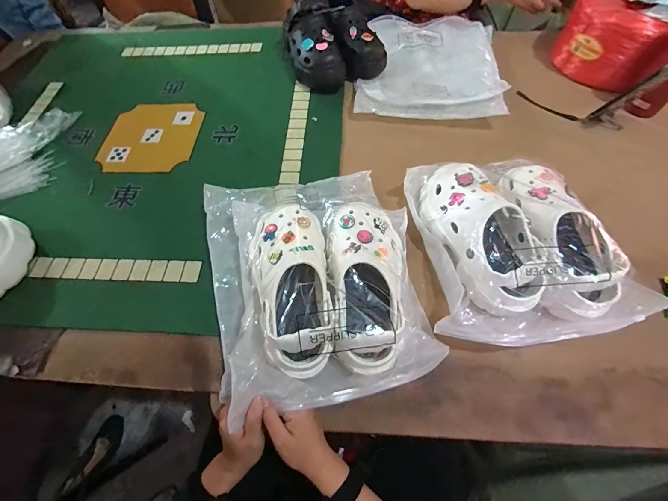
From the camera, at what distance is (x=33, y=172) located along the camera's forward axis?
63.7 centimetres

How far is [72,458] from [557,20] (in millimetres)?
1833

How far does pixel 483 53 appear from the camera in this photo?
73.3 centimetres

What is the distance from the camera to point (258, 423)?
0.368 metres

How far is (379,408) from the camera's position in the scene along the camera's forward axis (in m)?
0.438

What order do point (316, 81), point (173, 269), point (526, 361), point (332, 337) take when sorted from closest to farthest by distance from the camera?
point (332, 337) → point (526, 361) → point (173, 269) → point (316, 81)

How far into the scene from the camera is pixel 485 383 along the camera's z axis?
0.440 meters

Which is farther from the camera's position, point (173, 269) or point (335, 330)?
point (173, 269)

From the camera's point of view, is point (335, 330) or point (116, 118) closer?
point (335, 330)

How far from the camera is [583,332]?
40.1cm

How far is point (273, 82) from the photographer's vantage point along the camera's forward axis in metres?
0.746

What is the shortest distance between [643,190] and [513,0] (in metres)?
0.580

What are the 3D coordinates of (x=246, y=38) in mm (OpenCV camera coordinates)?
(-238, -574, 828)

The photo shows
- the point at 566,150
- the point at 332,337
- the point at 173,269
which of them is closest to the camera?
the point at 332,337

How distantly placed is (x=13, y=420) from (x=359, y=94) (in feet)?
3.575

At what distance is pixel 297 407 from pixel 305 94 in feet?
2.133

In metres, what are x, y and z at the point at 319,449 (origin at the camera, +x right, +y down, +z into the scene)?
(-0.018, 0.245, 0.376)

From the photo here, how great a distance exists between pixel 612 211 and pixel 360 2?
36.63 inches

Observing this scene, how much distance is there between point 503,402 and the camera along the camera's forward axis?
425 millimetres

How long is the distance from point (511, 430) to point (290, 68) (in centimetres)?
84.3

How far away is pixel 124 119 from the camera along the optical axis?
0.705 meters

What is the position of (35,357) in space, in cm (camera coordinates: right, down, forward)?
(-45.5, 16.3, 46.6)

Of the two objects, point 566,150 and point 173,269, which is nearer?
point 173,269
